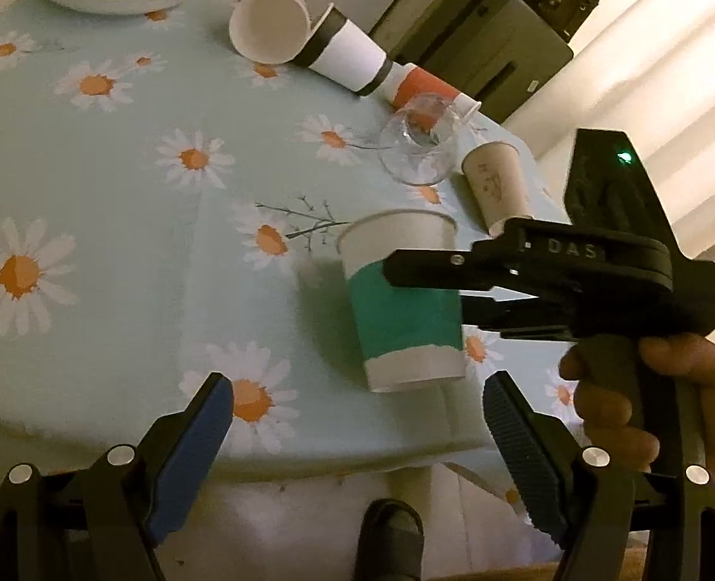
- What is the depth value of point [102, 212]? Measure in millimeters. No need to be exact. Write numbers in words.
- one hundred seventy-six millimetres
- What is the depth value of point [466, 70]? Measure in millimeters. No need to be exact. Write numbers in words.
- one thousand forty-two millimetres
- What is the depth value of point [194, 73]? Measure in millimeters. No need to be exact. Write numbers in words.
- two hundred sixty-three millimetres
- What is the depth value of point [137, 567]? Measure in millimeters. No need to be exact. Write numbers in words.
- forty-six millimetres
